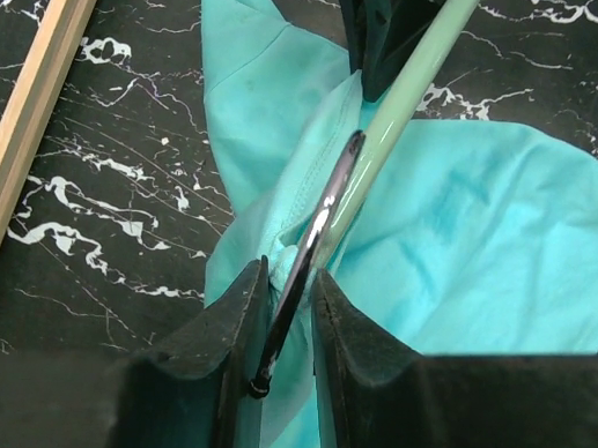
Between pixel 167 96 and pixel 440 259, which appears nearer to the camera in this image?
pixel 440 259

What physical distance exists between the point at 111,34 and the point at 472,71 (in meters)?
0.317

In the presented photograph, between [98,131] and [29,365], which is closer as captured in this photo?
[29,365]

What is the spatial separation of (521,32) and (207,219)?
31.4 cm

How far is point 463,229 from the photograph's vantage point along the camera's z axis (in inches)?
14.21

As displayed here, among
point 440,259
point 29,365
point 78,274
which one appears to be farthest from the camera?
point 78,274

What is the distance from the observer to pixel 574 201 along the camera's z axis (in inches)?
14.72

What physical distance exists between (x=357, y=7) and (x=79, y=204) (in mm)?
282

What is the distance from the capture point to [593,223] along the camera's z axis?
375mm

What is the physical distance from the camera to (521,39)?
38.7 centimetres

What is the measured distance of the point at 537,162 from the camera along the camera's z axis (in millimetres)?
367

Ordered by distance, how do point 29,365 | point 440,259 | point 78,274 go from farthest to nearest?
point 78,274
point 440,259
point 29,365

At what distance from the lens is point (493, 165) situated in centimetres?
36.6

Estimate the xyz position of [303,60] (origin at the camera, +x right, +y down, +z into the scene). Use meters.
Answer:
(0.004, -0.136, 0.375)

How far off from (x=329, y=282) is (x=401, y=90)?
0.077m

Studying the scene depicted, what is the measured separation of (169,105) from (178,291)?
16.1 centimetres

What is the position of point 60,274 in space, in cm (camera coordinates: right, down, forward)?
(-20.6, 4.4, 38.9)

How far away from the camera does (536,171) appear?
36.8 cm

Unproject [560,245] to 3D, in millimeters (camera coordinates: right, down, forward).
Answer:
(217, 18, 376)

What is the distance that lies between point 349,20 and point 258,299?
0.699 ft

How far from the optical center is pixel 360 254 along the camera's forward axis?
0.369 meters

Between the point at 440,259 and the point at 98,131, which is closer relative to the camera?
the point at 440,259

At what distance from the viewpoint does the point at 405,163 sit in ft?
1.236
